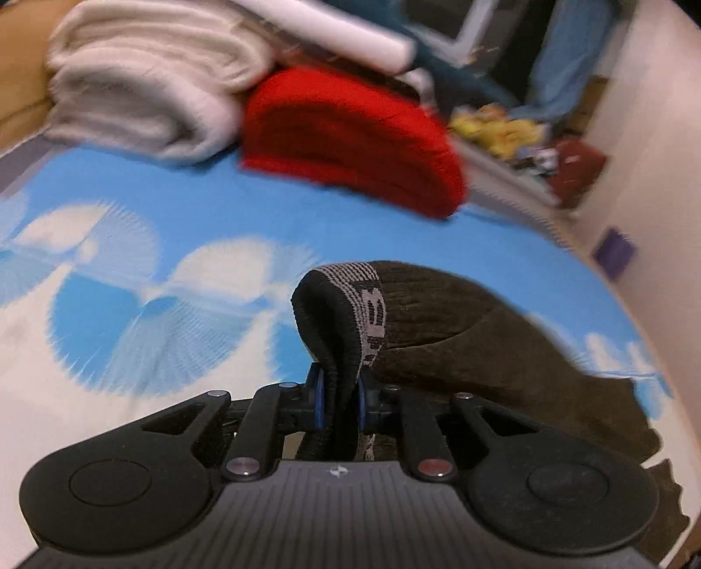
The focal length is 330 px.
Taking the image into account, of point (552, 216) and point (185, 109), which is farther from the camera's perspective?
point (552, 216)

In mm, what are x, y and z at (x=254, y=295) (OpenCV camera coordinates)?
(-118, 6, 421)

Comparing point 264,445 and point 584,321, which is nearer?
point 264,445

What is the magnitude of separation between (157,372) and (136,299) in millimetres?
109

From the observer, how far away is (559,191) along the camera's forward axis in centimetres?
140.6

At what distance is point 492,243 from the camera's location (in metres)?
0.84

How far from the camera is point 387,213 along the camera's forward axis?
735 millimetres

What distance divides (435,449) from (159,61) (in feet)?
2.62

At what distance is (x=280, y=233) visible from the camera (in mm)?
540

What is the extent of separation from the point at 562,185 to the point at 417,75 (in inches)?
44.89

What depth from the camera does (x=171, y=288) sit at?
1.243ft

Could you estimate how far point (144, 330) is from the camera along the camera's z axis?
0.32m

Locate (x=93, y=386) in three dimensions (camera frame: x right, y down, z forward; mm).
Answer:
(-256, 98, 249)

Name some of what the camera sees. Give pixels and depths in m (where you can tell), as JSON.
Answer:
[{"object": "bed", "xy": [219, 210], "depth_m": 0.529}, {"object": "waistband", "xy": [351, 302]}]

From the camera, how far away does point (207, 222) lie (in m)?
0.50

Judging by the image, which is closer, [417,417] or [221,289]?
[417,417]

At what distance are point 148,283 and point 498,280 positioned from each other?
27.50 inches

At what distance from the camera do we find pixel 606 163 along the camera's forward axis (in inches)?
45.33
